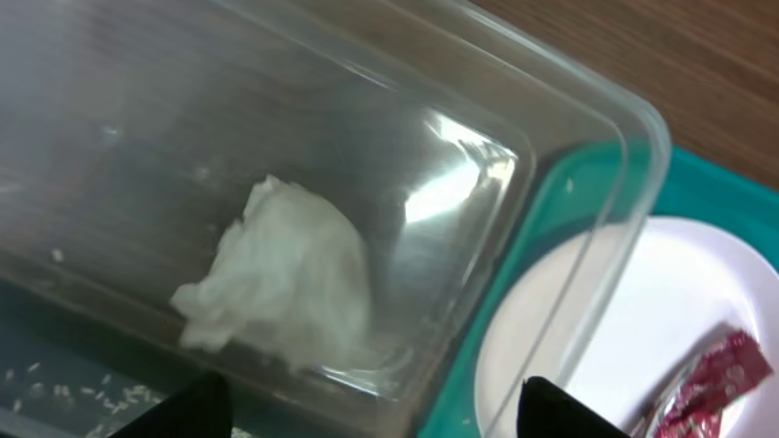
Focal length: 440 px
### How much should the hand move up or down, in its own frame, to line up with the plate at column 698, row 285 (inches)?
2.5in down

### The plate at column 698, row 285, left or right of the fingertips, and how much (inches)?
7.4in right

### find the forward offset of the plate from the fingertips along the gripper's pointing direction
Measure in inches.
5.7in

